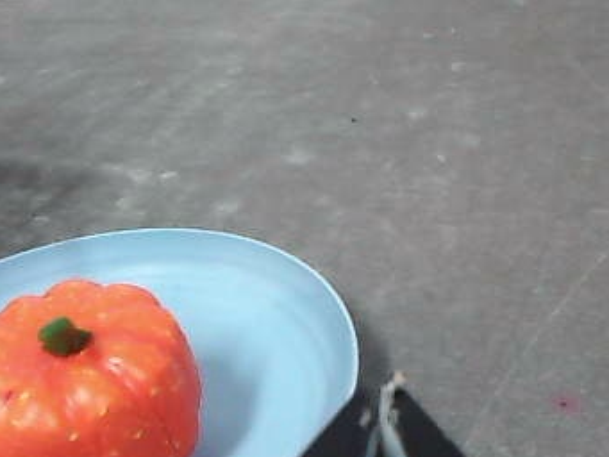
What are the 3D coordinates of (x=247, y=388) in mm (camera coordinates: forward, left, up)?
(309, 22, -61)

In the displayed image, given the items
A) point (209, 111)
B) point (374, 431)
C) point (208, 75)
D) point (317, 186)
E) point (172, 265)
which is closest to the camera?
point (374, 431)

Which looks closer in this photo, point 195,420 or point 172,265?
point 195,420

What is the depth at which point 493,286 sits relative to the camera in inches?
13.67

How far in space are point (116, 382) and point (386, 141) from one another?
27.5cm

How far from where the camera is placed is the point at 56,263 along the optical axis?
1.212 feet

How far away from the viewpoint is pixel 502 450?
0.270m

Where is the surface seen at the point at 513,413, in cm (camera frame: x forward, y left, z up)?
(28.3, -7.5, -6.7)

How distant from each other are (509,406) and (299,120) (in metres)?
0.281

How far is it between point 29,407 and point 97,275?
0.134 m

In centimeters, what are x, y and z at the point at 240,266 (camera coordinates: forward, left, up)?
(35.7, 2.8, -1.7)

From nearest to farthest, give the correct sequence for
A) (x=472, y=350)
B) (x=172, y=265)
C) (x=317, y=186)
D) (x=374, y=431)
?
(x=374, y=431) < (x=472, y=350) < (x=172, y=265) < (x=317, y=186)

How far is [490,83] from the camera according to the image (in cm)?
53.7

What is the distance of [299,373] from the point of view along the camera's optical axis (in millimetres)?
309

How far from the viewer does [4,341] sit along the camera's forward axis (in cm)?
26.1

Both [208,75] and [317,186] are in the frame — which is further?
[208,75]

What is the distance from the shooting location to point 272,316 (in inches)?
13.32

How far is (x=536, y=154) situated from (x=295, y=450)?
0.804 feet

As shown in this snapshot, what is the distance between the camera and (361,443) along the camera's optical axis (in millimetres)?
105

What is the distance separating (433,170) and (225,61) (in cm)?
24.4

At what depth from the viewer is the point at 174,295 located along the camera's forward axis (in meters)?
0.362

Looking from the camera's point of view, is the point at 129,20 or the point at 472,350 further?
the point at 129,20

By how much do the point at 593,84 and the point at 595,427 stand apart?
12.02 inches
